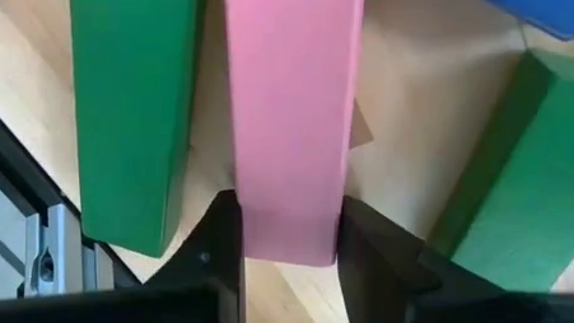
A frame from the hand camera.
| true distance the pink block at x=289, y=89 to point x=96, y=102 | 43 millimeters |
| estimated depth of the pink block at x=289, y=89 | 82 millimeters |
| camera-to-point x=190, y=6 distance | 77 millimeters |
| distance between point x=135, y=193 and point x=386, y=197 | 63 millimeters |
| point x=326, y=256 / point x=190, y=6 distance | 64 millimeters |
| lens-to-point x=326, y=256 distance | 102 millimeters |
